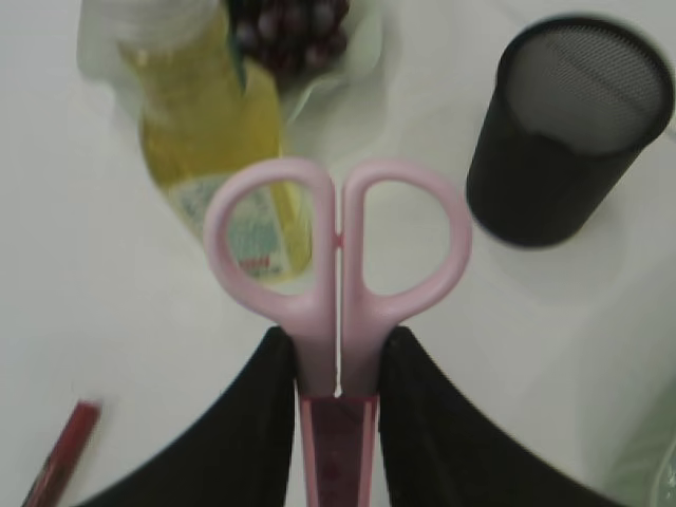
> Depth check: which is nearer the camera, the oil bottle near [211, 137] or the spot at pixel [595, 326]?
The oil bottle near [211, 137]
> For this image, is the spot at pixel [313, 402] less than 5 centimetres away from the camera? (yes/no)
No
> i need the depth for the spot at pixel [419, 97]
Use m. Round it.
~0.40 metres
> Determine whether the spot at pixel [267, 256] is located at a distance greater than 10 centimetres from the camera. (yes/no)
Yes
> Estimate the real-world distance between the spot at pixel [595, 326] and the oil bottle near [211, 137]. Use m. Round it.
~0.25 metres
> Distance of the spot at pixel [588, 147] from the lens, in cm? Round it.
~29 centimetres
